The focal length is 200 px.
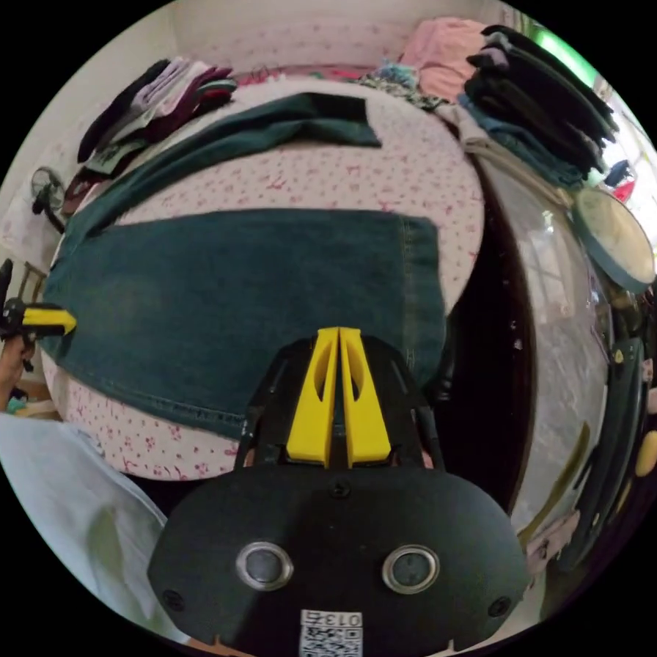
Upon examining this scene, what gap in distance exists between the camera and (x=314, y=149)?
0.328m

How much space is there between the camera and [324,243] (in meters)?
0.258

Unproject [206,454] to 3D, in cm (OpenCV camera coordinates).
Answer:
(-15.0, 15.2, 19.6)

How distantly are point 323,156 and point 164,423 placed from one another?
51.8 cm

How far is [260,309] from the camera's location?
238 millimetres

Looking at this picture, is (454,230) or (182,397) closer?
(182,397)

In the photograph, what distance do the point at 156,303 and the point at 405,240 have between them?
368 mm

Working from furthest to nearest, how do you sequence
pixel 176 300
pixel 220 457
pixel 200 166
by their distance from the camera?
pixel 200 166
pixel 176 300
pixel 220 457

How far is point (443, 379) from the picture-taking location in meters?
0.700

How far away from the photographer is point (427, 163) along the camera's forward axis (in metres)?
0.321

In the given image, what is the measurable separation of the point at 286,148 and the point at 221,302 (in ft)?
1.187

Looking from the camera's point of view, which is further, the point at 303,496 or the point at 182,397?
the point at 182,397

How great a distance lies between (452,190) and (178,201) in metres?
0.542

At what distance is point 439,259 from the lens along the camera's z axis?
0.251 meters

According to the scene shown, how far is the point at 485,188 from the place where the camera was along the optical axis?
0.990 feet

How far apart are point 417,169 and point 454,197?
0.097 meters

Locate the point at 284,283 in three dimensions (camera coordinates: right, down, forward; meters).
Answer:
(-0.054, -0.055, 0.246)

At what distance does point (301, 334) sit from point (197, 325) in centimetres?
13.7

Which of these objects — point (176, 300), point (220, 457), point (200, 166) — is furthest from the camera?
point (200, 166)

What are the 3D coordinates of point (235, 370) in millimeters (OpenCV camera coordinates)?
(-108, 48, 221)

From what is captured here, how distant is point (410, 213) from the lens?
0.914 ft

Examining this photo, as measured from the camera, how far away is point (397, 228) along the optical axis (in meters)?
0.257

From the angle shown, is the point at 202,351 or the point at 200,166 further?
the point at 200,166
